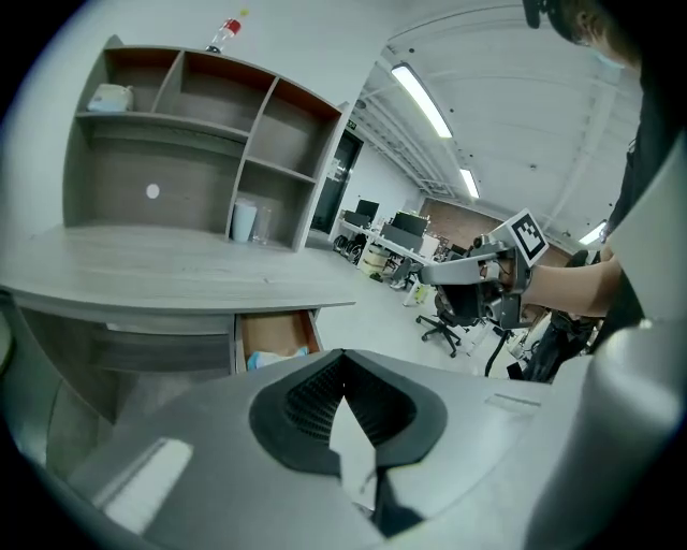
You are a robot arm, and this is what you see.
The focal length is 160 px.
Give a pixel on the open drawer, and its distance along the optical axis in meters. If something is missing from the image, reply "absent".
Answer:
column 275, row 336, 0.39 m
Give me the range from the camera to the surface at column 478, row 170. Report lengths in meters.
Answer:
2.42
